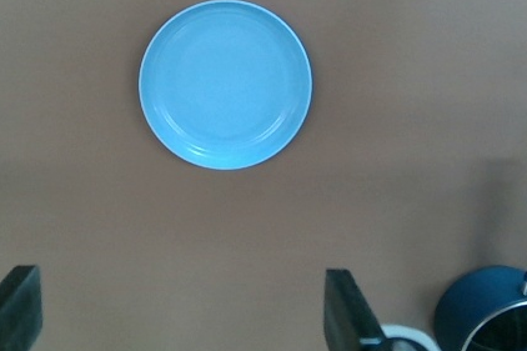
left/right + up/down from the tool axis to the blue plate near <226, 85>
right by 2.4 centimetres / up by 3.4 centimetres
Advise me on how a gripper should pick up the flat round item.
Pinch it gently by its raised rim and keep it level while lifting.
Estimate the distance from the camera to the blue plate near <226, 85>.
57.4 centimetres
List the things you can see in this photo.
Blue plate, dark blue metal-rimmed object, white rounded object, gripper fingers, brownish surface
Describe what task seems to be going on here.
A gripper seems to be positioned over a surface to handle tableware, though the exact task isn't clear.
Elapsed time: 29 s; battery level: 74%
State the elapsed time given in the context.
29 s
